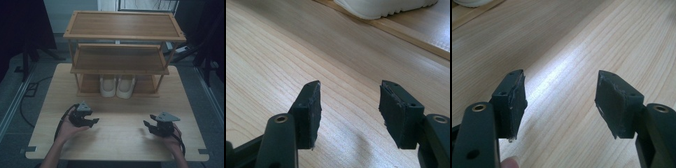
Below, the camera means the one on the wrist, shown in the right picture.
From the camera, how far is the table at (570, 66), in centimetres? 17
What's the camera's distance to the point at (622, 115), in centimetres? 8
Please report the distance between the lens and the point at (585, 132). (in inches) 6
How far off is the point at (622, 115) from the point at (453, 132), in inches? 3
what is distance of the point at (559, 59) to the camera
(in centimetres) 17
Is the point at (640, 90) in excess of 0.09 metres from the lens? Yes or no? yes
